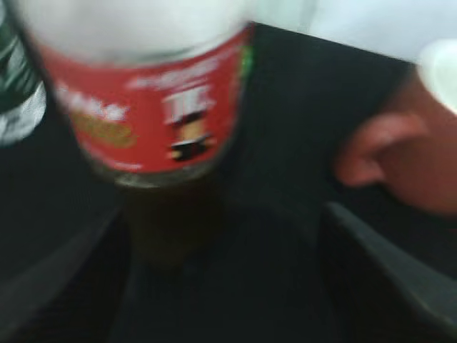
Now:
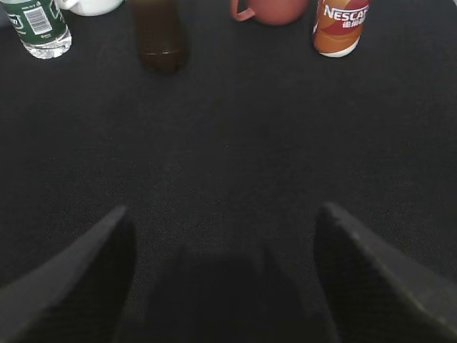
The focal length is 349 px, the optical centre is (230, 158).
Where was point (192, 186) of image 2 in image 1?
out of view
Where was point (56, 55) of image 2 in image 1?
out of view
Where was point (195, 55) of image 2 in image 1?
[229, 247]
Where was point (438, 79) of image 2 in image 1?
out of view
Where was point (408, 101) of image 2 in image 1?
out of view
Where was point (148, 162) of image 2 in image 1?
out of view
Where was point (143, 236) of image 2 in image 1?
out of view
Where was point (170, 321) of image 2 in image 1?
out of view
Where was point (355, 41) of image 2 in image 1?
out of view
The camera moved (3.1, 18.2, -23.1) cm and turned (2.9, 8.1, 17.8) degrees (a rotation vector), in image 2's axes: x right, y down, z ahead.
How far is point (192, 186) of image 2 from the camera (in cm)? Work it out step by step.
Match in image 1: out of view, so can't triangulate
Estimated depth ≈ 31.3 cm
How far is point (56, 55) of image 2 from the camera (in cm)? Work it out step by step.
Match in image 1: out of view, so can't triangulate
Estimated depth ≈ 42.7 cm
